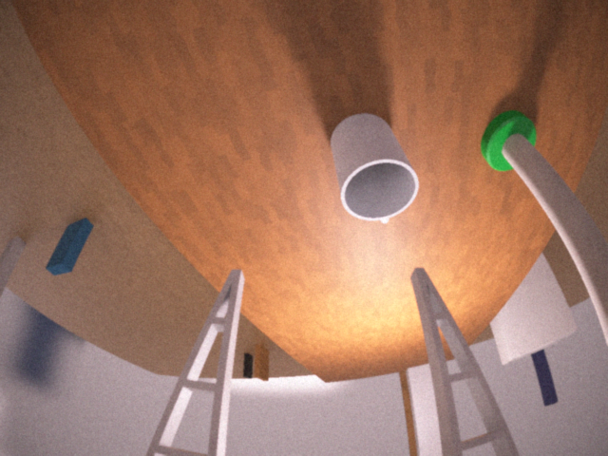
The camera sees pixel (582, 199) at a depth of 51.8 in.
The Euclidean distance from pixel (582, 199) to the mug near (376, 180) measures 87.9 in.
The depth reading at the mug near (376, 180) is 12.4 in.
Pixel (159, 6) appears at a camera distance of 7.1 in.
